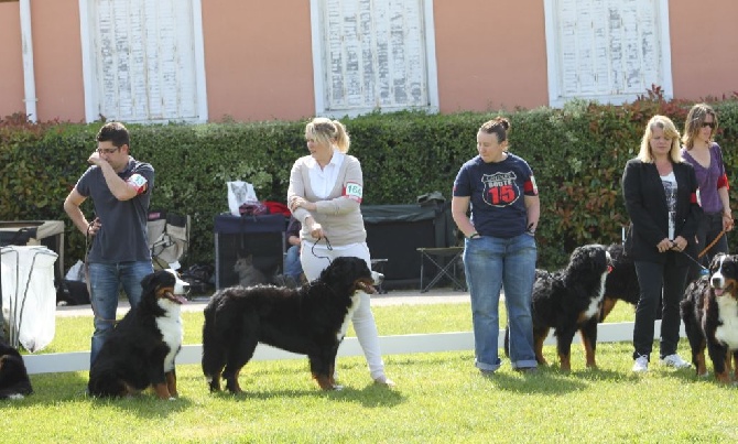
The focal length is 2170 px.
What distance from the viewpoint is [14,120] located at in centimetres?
2711

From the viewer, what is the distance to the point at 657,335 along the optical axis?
643 inches

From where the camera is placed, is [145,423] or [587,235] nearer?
[145,423]

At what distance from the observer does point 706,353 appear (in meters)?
15.2

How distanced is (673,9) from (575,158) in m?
3.21

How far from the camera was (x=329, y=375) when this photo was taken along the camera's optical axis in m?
13.2

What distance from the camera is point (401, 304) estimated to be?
21.6 metres

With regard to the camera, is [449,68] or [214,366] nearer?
[214,366]

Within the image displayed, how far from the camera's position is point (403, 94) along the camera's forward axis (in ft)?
92.3

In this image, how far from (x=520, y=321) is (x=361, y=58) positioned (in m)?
14.5

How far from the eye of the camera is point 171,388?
13.1 meters

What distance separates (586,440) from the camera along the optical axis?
10.0 m

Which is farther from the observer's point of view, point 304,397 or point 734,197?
point 734,197

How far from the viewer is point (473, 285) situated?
14.0 metres

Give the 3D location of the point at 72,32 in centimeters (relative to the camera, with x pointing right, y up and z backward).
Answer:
(-388, 247, -2830)

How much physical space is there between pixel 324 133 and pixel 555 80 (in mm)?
14595

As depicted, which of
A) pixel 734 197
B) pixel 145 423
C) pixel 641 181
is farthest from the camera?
pixel 734 197

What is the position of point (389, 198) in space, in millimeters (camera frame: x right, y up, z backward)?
(244, 277, -25930)

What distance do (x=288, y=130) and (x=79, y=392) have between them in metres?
12.6

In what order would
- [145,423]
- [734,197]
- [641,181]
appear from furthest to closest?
[734,197]
[641,181]
[145,423]

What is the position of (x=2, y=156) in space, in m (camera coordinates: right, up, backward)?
(-4.35, 0.77, -25.76)

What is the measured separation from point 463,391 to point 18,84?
55.0ft

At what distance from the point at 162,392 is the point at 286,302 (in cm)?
102
